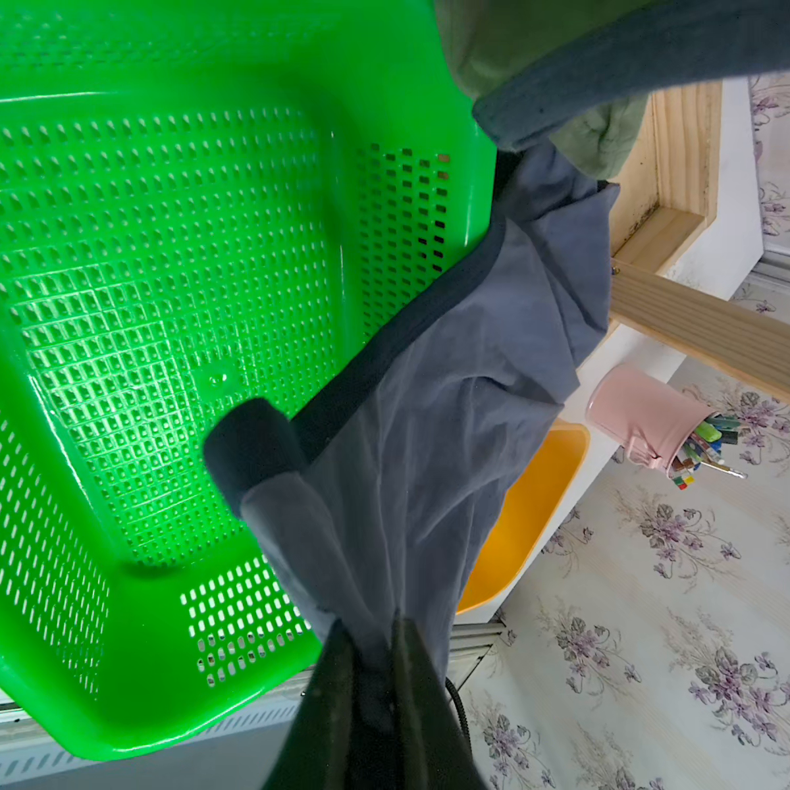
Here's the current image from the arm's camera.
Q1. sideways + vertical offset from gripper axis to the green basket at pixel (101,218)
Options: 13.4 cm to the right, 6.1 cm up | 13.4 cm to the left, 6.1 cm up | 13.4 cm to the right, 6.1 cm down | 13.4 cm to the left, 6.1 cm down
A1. 13.4 cm to the left, 6.1 cm up

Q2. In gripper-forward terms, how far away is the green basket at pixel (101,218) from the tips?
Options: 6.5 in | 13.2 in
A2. 6.5 in

